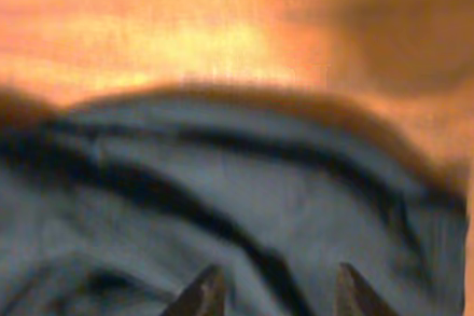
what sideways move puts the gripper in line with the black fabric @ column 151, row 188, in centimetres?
left 6.5 centimetres
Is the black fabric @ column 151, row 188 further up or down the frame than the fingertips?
up
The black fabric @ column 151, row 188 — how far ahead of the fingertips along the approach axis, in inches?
3.3 inches
